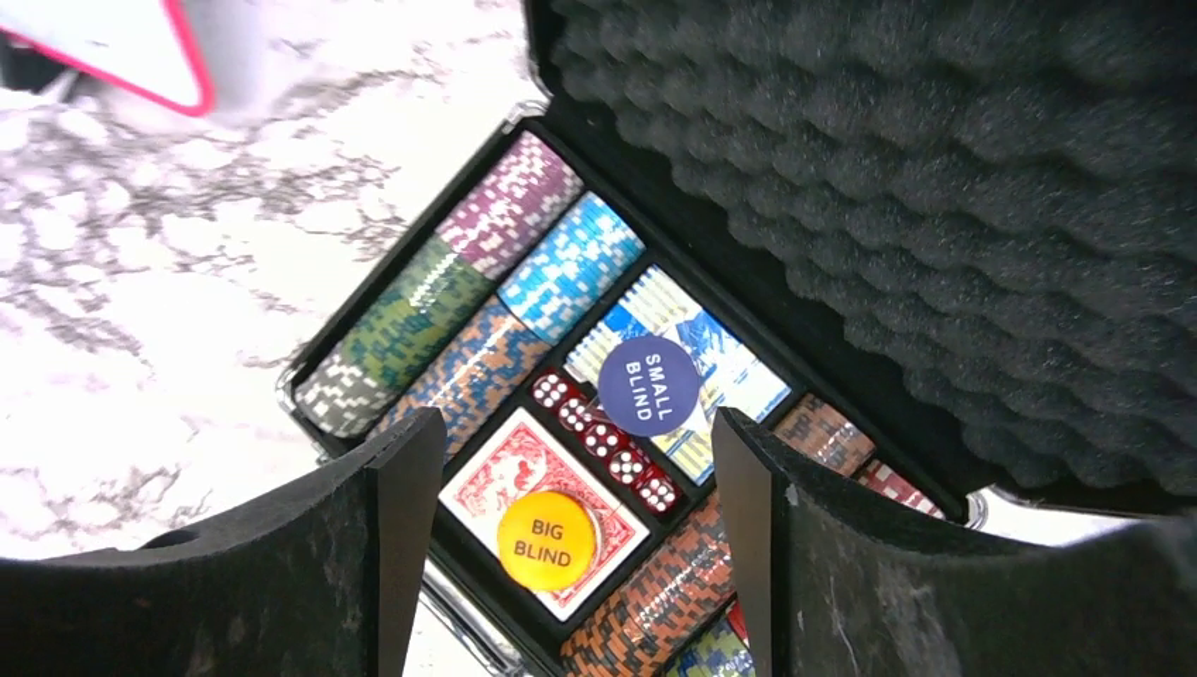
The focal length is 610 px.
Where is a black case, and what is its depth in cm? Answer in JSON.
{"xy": [918, 169], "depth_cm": 17.4}
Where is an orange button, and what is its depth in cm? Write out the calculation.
Pixel: (544, 539)
Edges: (497, 541), (597, 541)
Size in pixels = 597 - 497 = 100 px
Actual size: about 5.0 cm
Distance from the camera = focal length * actual size / size in pixels = 610 * 5.0 / 100 = 30.5 cm
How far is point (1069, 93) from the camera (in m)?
0.129
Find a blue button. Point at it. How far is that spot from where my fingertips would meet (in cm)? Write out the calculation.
Where the fingertips would meet: at (580, 420), depth: about 14.9 cm
Blue button: at (648, 385), depth: about 29.0 cm
Ahead = object depth - fingertip depth = 29.0 - 14.9 = 14.1 cm
Right of the fingertips: about 2.7 cm
Down from the fingertips: about 0.2 cm
Straight-line distance = sqrt(ahead^2 + right^2 + down^2) = sqrt(14.1^2 + 2.7^2 + 0.2^2) = 14.4 cm
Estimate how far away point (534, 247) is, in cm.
31.0
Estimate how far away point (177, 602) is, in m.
0.054
